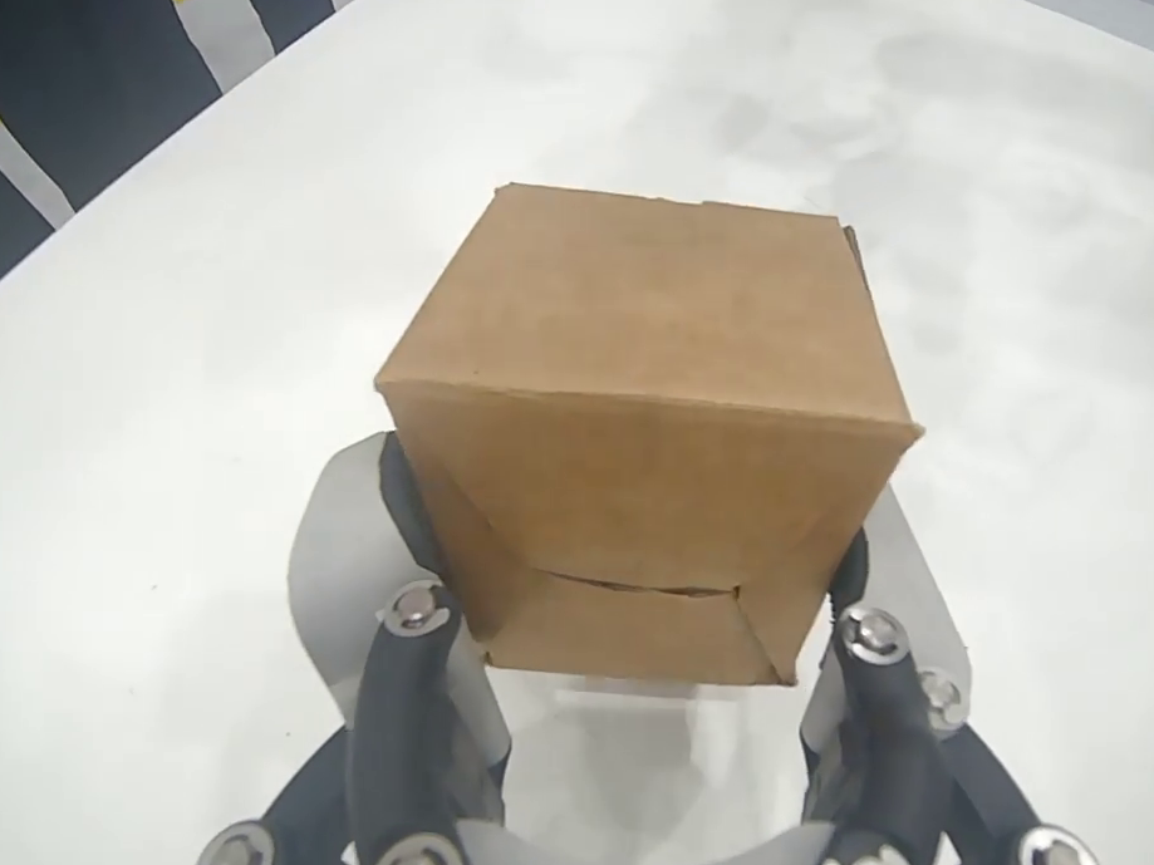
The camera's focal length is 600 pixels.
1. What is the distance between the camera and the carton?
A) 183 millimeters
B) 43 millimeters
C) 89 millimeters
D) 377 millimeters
C
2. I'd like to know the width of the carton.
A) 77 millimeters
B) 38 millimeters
A
